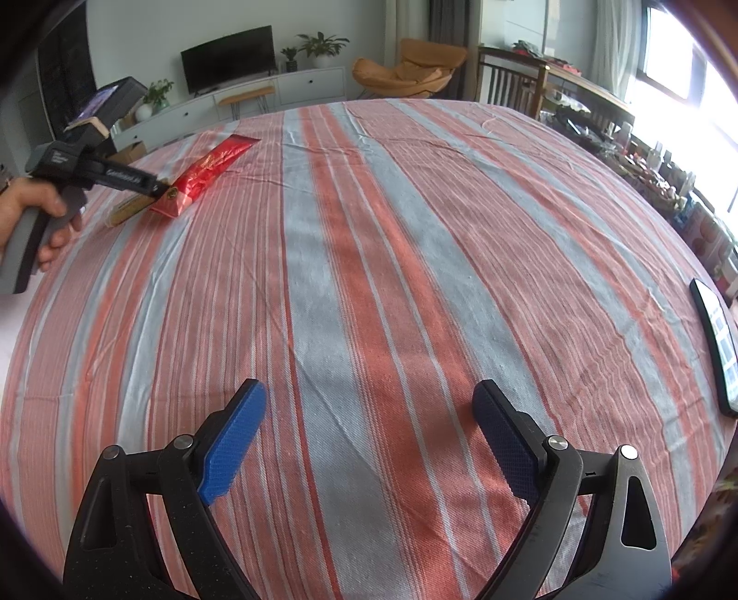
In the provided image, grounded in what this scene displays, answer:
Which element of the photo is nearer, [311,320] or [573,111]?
[311,320]

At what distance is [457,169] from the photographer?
250 millimetres

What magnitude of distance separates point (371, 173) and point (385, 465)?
0.758 feet

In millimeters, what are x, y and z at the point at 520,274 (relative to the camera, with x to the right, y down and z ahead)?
(99, -20, 163)

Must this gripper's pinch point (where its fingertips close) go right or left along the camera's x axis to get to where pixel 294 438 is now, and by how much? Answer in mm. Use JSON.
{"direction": "left", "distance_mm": 31}

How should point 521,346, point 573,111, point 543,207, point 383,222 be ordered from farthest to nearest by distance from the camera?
1. point 573,111
2. point 543,207
3. point 383,222
4. point 521,346

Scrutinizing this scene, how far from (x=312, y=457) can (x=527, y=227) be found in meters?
0.214

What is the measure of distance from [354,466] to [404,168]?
0.248 m

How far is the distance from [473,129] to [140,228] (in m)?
0.449

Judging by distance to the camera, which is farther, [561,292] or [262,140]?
[262,140]

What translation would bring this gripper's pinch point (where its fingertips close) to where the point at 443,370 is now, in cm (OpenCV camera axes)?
(3.5, -0.7, -0.3)

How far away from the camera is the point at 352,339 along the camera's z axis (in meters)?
0.138

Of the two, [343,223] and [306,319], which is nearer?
[306,319]

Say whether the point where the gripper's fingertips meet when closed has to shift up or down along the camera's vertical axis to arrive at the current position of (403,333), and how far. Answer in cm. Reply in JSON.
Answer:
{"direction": "up", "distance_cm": 2.3}

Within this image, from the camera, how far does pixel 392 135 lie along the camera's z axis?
310 mm

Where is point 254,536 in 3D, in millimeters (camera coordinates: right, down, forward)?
(-45, 93, 81)

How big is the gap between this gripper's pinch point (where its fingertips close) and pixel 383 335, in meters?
0.025

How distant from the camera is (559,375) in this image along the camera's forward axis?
12.0 cm

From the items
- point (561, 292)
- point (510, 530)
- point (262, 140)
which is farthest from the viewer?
point (262, 140)

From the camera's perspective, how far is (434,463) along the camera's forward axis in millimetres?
101

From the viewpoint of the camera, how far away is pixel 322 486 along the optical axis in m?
0.096

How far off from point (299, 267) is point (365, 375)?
80 millimetres

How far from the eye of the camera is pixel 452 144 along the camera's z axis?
293mm

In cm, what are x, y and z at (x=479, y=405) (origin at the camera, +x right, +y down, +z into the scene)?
(4.7, 4.1, 10.6)

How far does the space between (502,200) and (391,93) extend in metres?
1.794

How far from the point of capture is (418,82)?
1366 mm

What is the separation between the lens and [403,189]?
0.222 meters
